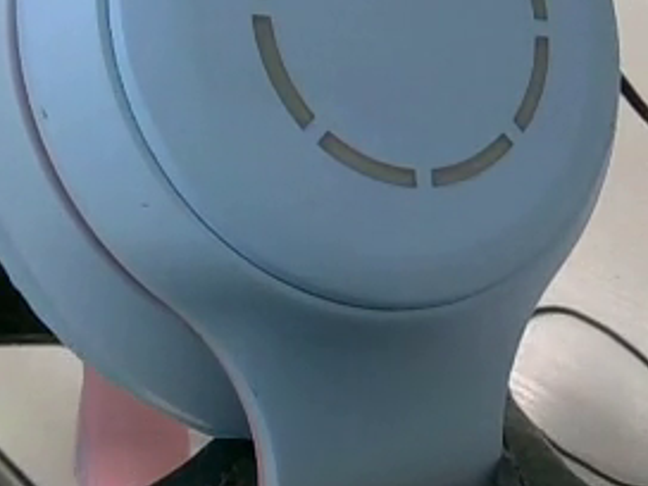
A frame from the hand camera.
Prompt: How much distance separates the camera from pixel (356, 334) in metres?
Response: 0.099m

Prompt: Pixel (410, 379) is how far from the camera in metres?
Response: 0.103m

Prompt: Check which of pixel (222, 32) and pixel (36, 387) is farther from the camera.
Response: pixel (36, 387)

Prompt: Which one is closer to the lens, pixel (227, 382) or pixel (618, 194), in this image?
Response: pixel (227, 382)

Prompt: Depth reading at pixel (639, 368) in metres?
Response: 0.401m

Prompt: Roughly how far is pixel (618, 194) from pixel (222, 32) in the actual scene in metres?
Response: 0.380m

